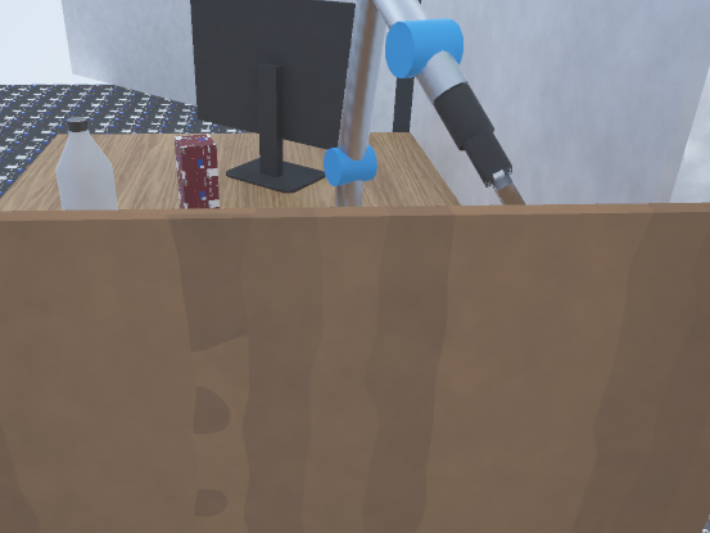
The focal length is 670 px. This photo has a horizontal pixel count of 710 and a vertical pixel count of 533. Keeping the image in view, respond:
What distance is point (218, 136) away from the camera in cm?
199.4

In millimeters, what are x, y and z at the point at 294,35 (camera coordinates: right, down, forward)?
(-139, -527, 1519)

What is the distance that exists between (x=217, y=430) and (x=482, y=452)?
0.870 feet

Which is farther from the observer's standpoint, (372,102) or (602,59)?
(372,102)

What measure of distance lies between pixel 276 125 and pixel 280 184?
0.467ft

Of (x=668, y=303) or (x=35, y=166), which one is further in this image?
(x=35, y=166)

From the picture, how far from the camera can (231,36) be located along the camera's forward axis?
1616 mm

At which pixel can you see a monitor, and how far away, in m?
[272,75], 1.560 m

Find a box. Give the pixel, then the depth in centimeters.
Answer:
(197, 171), 125.0 centimeters

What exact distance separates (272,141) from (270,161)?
0.171 feet

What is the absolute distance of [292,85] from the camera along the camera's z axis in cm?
157.5

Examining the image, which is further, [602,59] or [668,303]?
[602,59]

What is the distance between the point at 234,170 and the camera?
171.0cm

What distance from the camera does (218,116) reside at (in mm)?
1736

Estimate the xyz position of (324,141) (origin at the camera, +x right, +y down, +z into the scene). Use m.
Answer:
(-0.075, -0.296, 1.586)

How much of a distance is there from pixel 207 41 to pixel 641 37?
44.29 inches

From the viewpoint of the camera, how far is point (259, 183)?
1637 millimetres

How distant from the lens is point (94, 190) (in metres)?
1.02

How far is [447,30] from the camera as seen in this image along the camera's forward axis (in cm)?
86.1
